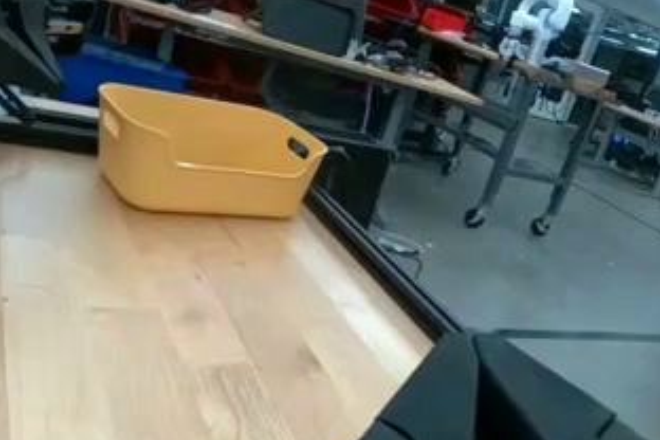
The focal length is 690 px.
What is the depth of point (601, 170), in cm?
651.1
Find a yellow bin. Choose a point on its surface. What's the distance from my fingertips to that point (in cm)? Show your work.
Where the fingertips would meet: at (468, 359), depth ≈ 10.9 cm
Yellow bin: at (212, 149), depth ≈ 74.4 cm
Ahead = object depth - fingertip depth = 74.4 - 10.9 = 63.5 cm
Right of the fingertips ≈ -21.7 cm
Down from the fingertips ≈ -12.1 cm
Total distance = √(ahead² + right² + down²) = √(63.5² + (-21.7)² + (-12.1)²) = 68.2 cm
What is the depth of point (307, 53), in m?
3.12
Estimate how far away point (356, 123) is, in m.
3.56
